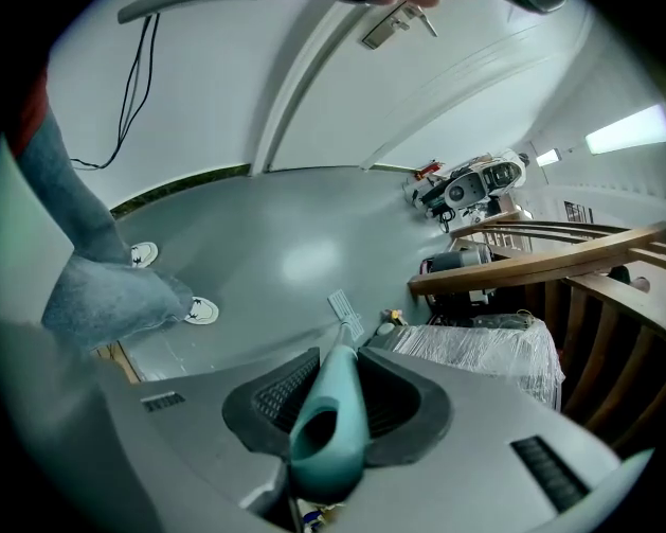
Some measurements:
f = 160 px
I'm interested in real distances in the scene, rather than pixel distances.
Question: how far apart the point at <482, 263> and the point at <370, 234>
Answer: Roughly 126 centimeters in a straight line.

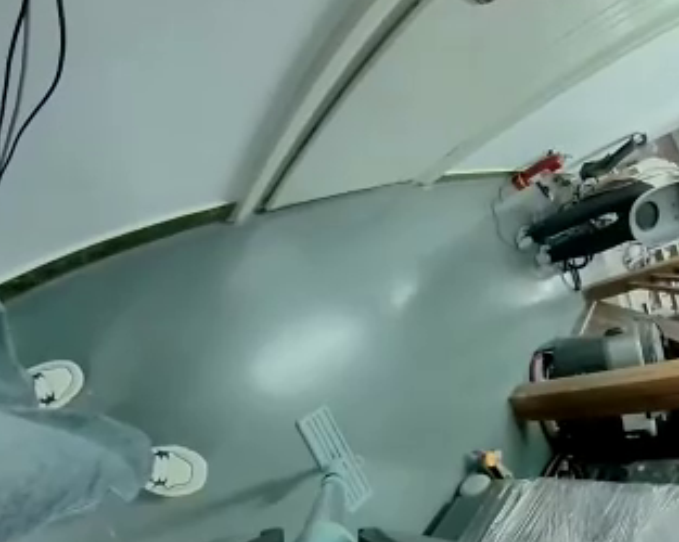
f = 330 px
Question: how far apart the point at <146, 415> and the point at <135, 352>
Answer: Roughly 20 centimeters in a straight line.

